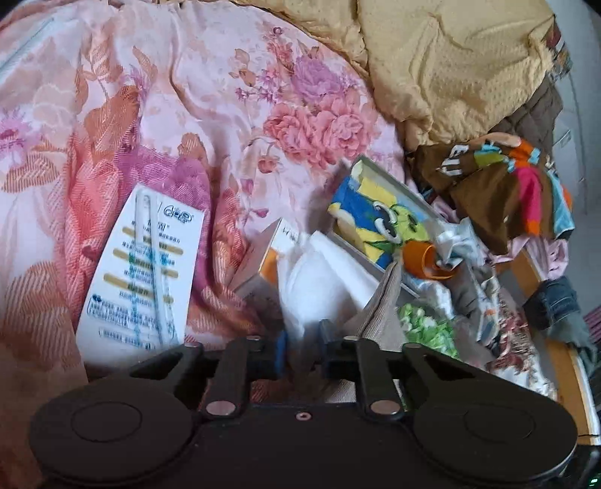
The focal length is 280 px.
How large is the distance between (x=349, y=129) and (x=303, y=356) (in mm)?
512

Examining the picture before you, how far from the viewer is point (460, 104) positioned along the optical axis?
0.626 meters

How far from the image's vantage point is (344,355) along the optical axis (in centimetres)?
10.0

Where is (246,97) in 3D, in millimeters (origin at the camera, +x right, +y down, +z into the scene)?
(-90, -252, 381)

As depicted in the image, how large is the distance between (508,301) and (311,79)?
2.013 ft

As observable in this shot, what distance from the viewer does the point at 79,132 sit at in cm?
11.8

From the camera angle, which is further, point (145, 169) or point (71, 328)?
point (145, 169)

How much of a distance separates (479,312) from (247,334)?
31.1cm

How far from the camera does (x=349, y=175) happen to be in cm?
38.8

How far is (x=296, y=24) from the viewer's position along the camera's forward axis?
444 mm

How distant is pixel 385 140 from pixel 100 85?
0.600 metres

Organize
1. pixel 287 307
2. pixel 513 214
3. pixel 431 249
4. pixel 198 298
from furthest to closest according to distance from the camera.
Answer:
pixel 513 214 → pixel 431 249 → pixel 198 298 → pixel 287 307

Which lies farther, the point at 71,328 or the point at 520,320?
the point at 520,320

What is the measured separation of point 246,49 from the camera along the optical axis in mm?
376

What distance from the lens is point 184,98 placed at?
0.271 m

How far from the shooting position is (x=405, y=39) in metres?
0.619

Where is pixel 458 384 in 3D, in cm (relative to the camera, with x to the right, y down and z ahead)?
(4.4, 3.5, 6.5)

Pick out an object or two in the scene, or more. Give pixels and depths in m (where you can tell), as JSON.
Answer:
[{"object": "cartoon box", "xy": [379, 225], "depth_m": 0.432}, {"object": "grey bag", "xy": [379, 312]}, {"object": "small carton", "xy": [259, 263], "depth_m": 0.172}, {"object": "yellow blanket", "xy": [451, 63], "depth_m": 0.643}, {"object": "printed card", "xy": [143, 275], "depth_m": 0.124}, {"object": "orange cup", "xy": [425, 259], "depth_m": 0.348}]
